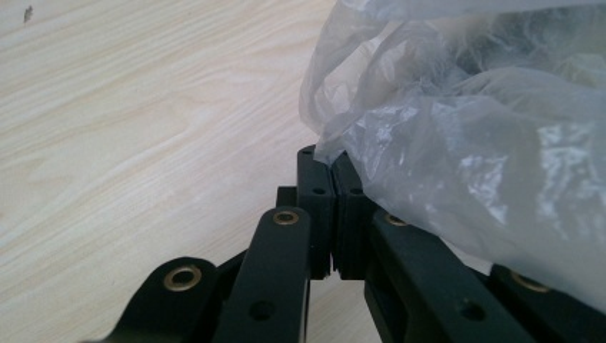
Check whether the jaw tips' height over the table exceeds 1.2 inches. yep
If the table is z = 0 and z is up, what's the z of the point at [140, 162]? 0.0 inches
